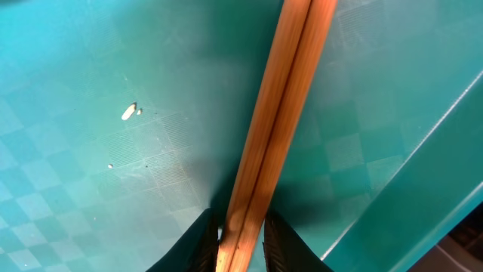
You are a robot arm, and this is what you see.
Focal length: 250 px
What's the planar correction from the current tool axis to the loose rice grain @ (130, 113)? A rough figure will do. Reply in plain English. Move 4 cm left and 4 cm up.
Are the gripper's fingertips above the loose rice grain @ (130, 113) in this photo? No.
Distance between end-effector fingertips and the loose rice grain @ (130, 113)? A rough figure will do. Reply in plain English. roughly 6 cm
